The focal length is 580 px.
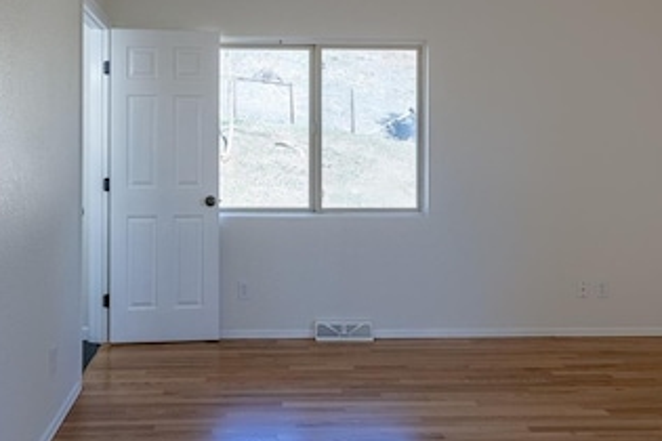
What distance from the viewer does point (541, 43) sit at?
4.17 metres

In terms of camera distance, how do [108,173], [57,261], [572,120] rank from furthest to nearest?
1. [572,120]
2. [108,173]
3. [57,261]

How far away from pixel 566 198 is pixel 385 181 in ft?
4.08

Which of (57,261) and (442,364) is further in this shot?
(442,364)

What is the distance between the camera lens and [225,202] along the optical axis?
4000mm

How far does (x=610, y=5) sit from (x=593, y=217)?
58.2 inches

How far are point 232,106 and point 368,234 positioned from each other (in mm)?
1303

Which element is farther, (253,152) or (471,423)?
(253,152)

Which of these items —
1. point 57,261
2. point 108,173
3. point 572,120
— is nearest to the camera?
point 57,261

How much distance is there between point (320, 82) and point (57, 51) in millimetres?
1985

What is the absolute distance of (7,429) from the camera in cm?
197

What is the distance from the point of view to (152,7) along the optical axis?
11.9 feet

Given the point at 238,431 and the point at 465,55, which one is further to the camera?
the point at 465,55

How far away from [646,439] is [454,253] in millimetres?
1602

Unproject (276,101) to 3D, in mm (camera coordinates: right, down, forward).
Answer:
(-402, -847, 3998)

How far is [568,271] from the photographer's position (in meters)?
4.38

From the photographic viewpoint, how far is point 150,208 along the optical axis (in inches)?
145

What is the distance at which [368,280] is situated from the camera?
13.6 feet

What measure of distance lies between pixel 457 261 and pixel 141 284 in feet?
7.09

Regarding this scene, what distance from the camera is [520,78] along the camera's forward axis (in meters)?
4.17

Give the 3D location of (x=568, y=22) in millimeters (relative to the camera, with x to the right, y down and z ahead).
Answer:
(1613, -1401, 4178)

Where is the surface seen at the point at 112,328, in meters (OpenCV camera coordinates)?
(-1.45, 0.70, 3.73)

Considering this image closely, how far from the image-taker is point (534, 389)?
3.41 m
